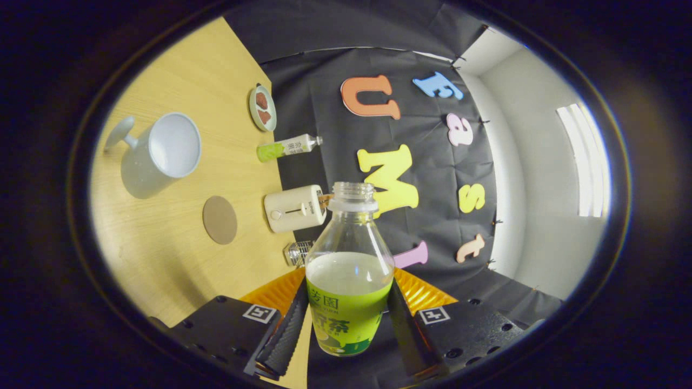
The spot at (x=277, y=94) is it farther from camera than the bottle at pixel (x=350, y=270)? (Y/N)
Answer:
Y
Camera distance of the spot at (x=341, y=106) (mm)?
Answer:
About 724 millimeters
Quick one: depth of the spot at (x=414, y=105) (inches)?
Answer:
About 30.7 inches
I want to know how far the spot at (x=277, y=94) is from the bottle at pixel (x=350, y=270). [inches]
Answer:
About 36.4 inches
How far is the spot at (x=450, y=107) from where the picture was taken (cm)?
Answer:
About 81.1 centimeters
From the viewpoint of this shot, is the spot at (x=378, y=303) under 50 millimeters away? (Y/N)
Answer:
N
